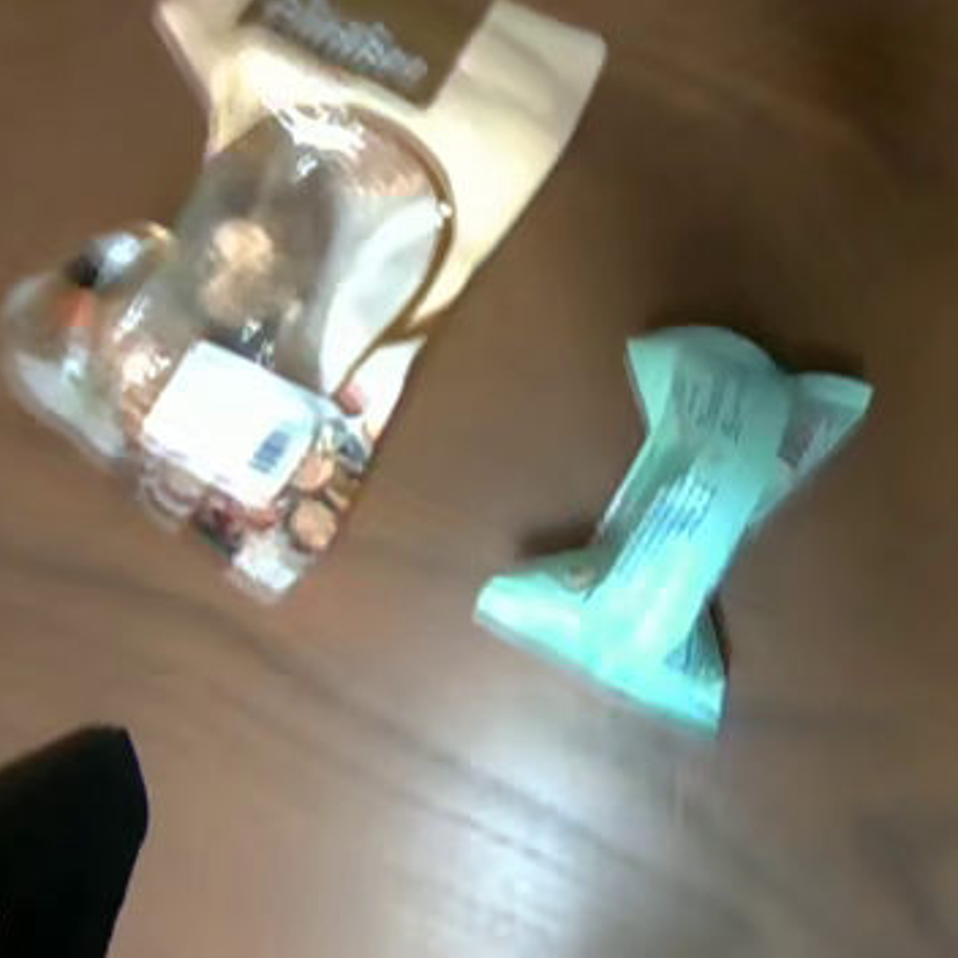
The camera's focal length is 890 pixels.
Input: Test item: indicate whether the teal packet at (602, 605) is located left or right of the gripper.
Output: Right, judging by the image.
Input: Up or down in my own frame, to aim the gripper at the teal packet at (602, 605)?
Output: It's down.
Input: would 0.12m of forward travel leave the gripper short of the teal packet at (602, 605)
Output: Yes
